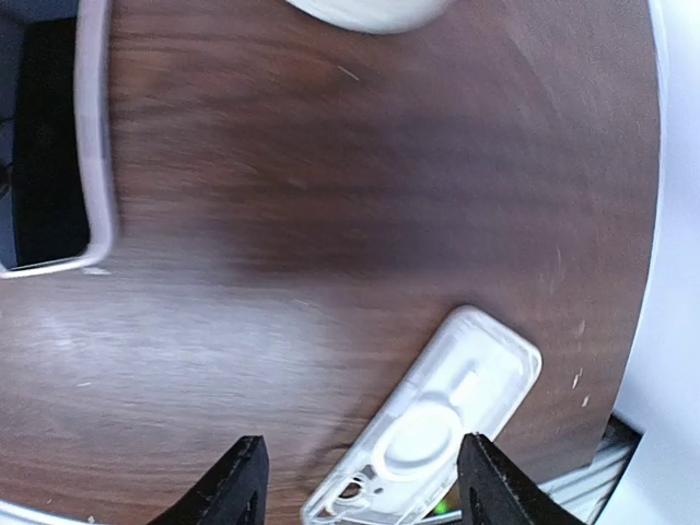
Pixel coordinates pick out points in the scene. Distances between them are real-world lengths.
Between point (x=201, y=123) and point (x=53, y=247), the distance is 0.090 m.
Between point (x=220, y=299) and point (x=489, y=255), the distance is 0.140 m.
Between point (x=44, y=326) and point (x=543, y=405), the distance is 0.314 m.
